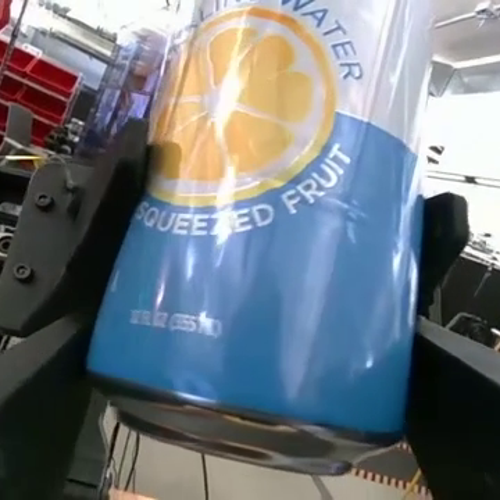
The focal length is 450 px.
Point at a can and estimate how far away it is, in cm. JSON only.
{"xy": [249, 359], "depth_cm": 7.6}
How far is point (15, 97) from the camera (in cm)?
363.8
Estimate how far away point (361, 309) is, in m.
0.080
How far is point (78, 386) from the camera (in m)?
0.094
